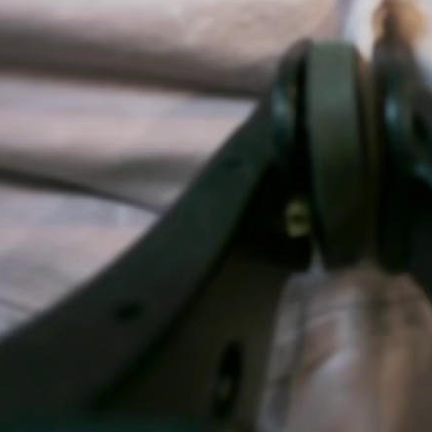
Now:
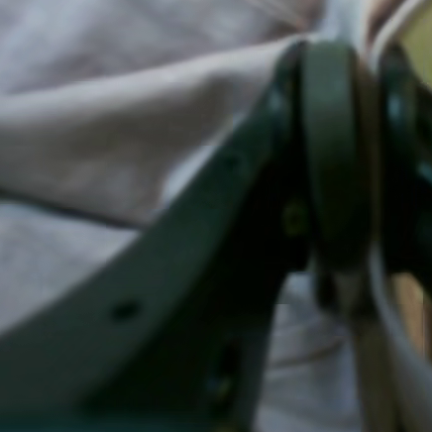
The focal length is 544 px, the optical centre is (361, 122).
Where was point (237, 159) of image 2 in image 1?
on the gripper
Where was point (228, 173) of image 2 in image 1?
on the gripper
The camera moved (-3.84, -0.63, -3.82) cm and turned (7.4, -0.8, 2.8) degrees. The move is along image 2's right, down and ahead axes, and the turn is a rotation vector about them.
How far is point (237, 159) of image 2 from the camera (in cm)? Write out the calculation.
Same point in image 1: it moves with the camera, so can't triangulate
Depth by eye ≈ 8.5 cm
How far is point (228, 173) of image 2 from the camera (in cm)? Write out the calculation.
Same point in image 1: it moves with the camera, so can't triangulate
Depth by eye ≈ 8.2 cm
